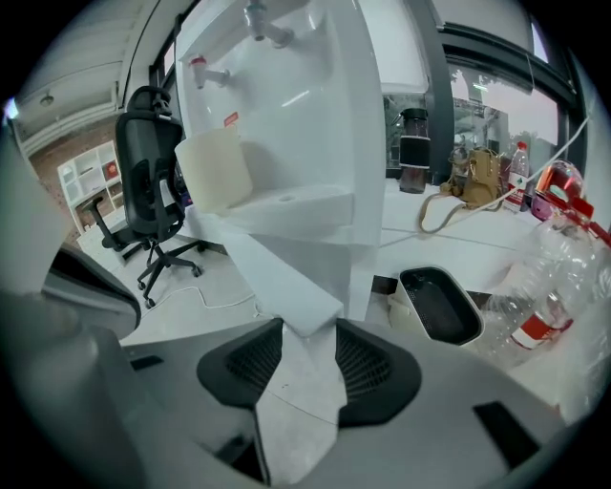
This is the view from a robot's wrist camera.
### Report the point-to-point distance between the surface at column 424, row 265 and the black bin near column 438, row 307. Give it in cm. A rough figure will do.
14 cm

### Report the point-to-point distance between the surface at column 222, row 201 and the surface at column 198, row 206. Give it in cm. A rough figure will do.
4 cm

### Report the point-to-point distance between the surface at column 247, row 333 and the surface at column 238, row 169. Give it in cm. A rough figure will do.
17 cm

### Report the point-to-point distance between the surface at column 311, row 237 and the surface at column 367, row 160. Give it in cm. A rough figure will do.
10 cm

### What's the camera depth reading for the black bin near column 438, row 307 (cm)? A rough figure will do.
31 cm

